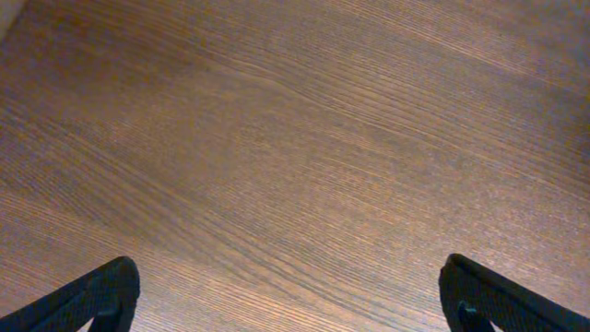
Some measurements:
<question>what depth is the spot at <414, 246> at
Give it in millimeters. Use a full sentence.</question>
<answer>The distance between the lens and the spot at <414, 246> is 263 mm.</answer>
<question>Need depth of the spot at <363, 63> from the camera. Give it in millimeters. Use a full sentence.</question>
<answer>From where the picture was taken, the spot at <363, 63> is about 299 mm away.</answer>
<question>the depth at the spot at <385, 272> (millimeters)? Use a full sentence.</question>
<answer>The spot at <385, 272> sits 258 mm from the camera.</answer>
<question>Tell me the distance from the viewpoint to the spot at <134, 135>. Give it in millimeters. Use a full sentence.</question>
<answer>From where the picture was taken, the spot at <134, 135> is about 278 mm away.</answer>
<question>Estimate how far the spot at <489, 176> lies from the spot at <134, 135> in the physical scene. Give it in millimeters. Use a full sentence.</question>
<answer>distance from the spot at <134, 135> to the spot at <489, 176> is roughly 334 mm</answer>
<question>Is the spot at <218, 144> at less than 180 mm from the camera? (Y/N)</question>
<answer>N</answer>
